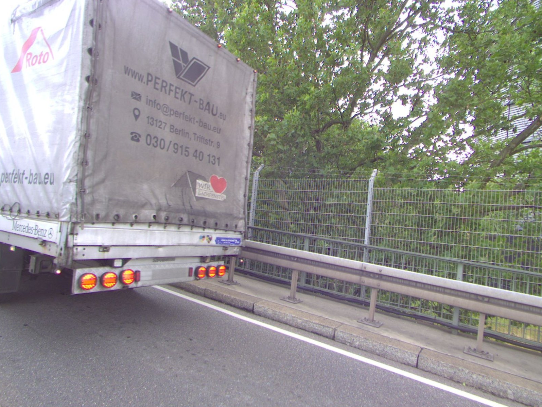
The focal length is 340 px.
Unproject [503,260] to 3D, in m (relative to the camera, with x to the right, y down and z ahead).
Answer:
(3.47, 0.82, 4.79)

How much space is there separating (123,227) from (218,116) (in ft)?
5.74

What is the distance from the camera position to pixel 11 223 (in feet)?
11.1

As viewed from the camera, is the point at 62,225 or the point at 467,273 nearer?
the point at 62,225

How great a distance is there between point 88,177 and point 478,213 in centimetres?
574

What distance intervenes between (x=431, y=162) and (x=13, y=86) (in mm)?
6149

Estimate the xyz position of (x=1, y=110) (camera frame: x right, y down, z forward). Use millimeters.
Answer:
(-2794, -929, 3702)

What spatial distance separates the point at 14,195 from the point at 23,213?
259mm

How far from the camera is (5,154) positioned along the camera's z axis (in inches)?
142

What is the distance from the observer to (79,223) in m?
2.75

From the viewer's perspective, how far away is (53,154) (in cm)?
300

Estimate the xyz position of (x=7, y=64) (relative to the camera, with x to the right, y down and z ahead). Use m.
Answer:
(-2.80, -1.42, 3.80)

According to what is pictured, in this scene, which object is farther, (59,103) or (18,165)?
(18,165)

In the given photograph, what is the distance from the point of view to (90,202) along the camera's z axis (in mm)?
2819

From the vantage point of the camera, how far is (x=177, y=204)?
3646 mm

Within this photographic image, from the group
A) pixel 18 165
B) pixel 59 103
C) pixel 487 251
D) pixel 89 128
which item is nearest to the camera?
pixel 89 128

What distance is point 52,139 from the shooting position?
3.02 metres

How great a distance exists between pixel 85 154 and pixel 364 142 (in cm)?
546

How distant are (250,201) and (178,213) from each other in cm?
121

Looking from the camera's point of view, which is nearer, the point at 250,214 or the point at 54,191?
the point at 54,191

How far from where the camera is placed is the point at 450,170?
6.01 meters

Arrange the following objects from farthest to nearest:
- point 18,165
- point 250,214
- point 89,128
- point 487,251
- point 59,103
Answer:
point 487,251 → point 250,214 → point 18,165 → point 59,103 → point 89,128

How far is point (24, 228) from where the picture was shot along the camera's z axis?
322 centimetres
